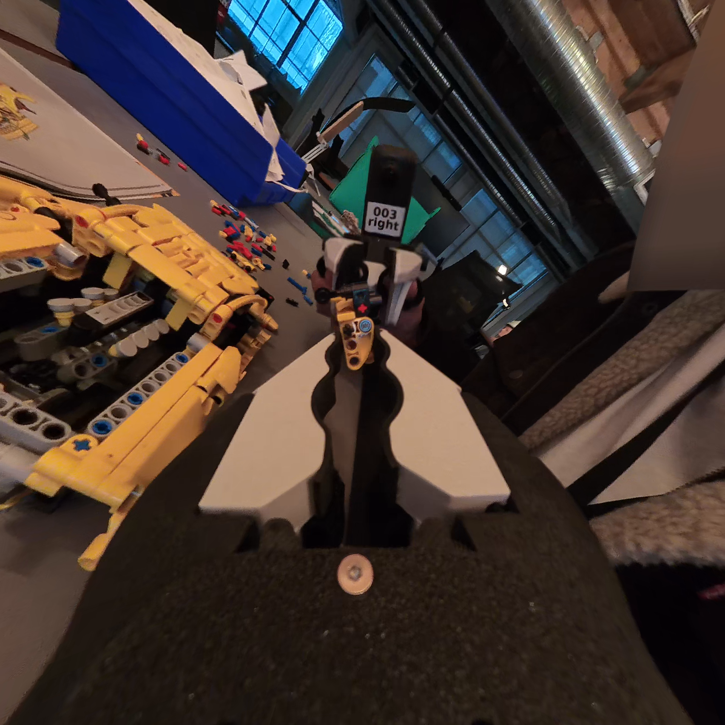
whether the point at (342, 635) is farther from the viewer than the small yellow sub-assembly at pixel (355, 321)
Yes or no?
No
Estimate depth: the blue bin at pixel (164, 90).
38.8 cm
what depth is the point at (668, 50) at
269.9 cm
